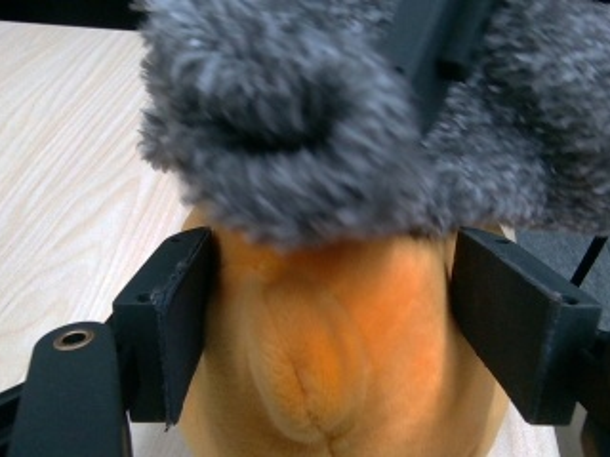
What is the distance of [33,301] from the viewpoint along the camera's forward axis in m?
0.21

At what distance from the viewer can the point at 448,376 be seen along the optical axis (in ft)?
0.27

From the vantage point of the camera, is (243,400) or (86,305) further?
(86,305)

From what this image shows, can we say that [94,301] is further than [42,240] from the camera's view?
No

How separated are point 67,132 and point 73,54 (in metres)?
0.13

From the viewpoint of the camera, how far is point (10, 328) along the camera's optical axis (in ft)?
0.65

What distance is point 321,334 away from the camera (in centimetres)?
7.6

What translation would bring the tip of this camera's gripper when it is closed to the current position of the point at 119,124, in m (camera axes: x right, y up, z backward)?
(-0.149, 0.087, -0.198)

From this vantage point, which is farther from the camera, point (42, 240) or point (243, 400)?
point (42, 240)

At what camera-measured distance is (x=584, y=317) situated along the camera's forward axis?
0.07 metres

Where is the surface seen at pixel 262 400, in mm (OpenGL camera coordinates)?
(-8, -33, -79)

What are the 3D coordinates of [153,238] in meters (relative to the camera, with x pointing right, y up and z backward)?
(-0.087, -0.006, -0.235)

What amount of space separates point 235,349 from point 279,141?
4.3 centimetres

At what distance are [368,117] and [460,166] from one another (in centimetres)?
4.8

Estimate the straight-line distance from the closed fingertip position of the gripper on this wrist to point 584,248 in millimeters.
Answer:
1212

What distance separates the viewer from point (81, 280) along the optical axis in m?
0.22

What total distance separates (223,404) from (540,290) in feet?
0.21

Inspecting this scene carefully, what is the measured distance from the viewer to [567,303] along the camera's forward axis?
6.6 cm

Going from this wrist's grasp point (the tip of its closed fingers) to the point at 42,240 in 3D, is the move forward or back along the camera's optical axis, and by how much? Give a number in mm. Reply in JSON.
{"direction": "forward", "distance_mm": 120}

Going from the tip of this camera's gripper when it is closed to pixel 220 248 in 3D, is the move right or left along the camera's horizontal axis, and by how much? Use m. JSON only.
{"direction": "left", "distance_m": 0.027}

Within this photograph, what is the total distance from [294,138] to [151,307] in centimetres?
3.6

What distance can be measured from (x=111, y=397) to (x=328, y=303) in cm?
3.8

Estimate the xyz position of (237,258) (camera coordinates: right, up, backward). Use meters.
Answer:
(-0.014, -0.006, -0.087)

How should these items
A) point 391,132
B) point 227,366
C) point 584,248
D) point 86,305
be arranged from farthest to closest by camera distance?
point 584,248, point 86,305, point 227,366, point 391,132

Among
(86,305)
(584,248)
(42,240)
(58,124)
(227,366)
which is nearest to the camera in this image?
(227,366)

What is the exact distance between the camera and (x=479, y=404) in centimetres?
9.3

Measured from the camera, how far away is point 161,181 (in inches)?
10.57
